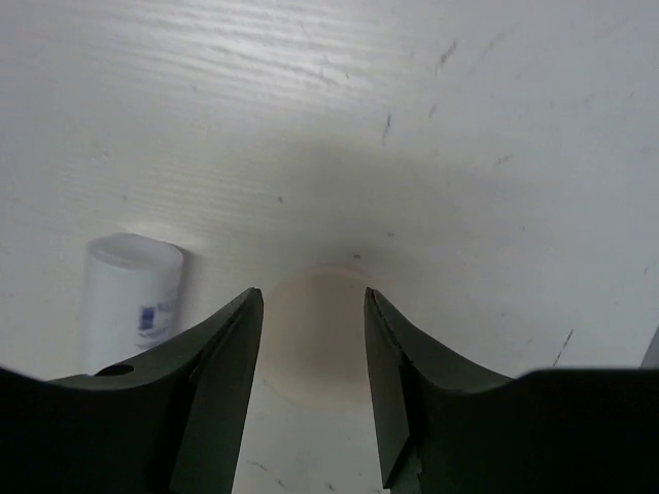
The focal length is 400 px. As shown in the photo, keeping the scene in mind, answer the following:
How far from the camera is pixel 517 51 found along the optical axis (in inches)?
7.47

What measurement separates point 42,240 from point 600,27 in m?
0.300

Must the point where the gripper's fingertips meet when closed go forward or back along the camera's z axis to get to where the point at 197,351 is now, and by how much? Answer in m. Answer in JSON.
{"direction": "back", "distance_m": 0.062}

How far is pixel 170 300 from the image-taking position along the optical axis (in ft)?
0.667

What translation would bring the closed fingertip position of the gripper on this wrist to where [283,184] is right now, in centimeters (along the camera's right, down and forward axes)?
(-1.7, -5.2, 5.9)

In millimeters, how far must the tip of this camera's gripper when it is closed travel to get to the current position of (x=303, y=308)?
83

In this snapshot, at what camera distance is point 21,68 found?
0.612 feet

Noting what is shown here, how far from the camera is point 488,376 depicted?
0.073 meters

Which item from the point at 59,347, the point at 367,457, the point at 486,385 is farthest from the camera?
the point at 367,457

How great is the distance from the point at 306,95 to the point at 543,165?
0.415 ft

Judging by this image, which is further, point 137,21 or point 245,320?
point 137,21

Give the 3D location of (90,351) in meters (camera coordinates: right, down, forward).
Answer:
(-0.117, 0.048, 0.195)

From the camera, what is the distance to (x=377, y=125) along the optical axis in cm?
19.9

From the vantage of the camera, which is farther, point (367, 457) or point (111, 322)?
point (367, 457)

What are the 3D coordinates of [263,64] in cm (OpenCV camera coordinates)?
(-3.1, -8.9, 18.9)

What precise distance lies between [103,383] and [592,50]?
0.776 feet

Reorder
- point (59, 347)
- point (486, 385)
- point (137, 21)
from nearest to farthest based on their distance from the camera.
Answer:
point (486, 385) < point (137, 21) < point (59, 347)

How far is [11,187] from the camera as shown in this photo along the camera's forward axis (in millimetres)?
205

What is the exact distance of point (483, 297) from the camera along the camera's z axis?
9.15 inches

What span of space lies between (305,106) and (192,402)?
15.8 cm

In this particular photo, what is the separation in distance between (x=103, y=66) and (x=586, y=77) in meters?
0.231

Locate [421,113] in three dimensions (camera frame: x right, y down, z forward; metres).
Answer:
(0.045, -0.069, 0.198)

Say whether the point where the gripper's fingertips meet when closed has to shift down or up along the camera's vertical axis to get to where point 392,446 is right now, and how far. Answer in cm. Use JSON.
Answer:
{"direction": "down", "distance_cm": 2.4}

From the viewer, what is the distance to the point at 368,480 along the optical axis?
0.277m

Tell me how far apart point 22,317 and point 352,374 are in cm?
19.6

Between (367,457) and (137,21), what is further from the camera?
(367,457)

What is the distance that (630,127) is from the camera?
0.202 m
